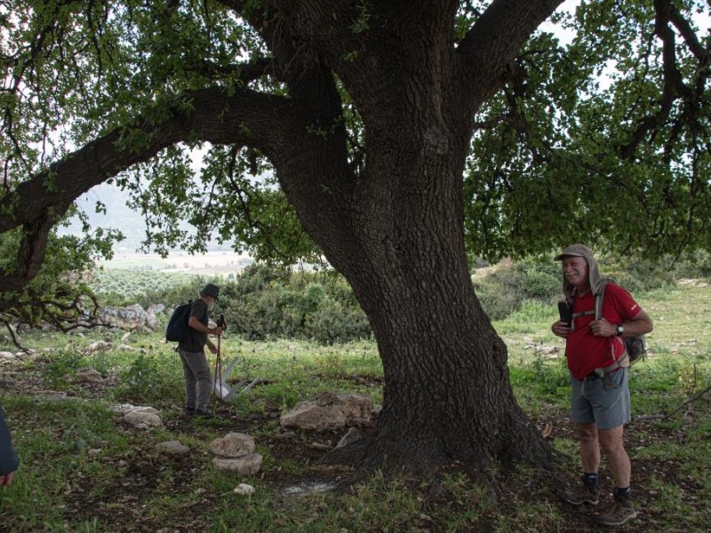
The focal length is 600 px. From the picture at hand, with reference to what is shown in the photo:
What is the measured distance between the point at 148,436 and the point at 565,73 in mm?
6368

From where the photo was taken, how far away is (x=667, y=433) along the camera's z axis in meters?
7.12

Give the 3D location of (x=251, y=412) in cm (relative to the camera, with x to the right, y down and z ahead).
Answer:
(-140, 197, 804)

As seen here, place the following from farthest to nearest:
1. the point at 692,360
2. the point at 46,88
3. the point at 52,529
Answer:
the point at 692,360 > the point at 46,88 > the point at 52,529

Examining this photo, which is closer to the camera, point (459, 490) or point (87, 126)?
point (459, 490)

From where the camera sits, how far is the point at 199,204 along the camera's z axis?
30.3 ft

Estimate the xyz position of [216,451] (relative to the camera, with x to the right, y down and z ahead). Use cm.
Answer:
(-130, 173, 558)

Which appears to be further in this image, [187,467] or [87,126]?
[87,126]

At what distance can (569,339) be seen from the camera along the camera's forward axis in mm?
4895

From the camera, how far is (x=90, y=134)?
874 centimetres

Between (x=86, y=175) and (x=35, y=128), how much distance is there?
4.18 m

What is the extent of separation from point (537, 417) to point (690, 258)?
354 centimetres

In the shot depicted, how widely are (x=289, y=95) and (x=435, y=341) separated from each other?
3.03 metres

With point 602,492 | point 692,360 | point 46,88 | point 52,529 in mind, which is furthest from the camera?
point 692,360

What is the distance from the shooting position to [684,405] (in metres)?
8.26

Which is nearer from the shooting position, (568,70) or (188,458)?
(188,458)

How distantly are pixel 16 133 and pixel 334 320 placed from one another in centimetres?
1258

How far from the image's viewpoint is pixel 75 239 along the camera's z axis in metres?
9.22

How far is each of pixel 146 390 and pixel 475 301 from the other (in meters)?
5.63

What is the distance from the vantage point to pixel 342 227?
566 cm

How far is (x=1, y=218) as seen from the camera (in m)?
5.89

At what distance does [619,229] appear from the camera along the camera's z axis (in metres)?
7.46

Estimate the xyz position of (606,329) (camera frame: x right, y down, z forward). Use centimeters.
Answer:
(191, 48, 456)
